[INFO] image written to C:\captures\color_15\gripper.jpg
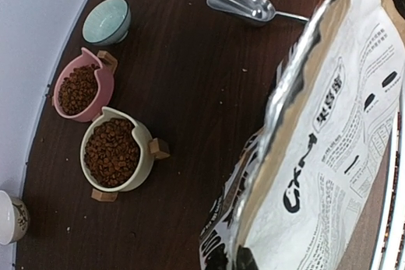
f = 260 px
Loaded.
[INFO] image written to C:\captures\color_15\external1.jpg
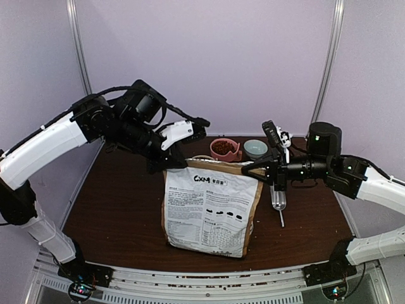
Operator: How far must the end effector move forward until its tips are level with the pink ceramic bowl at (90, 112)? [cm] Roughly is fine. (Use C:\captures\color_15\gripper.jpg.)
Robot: 33 cm
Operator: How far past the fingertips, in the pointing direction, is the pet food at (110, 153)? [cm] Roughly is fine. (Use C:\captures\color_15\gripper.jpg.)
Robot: 25 cm
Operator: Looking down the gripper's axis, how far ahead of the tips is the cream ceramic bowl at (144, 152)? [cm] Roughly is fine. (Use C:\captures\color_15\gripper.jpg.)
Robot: 25 cm
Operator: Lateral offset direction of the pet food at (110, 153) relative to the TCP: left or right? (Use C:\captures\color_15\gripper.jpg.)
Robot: left
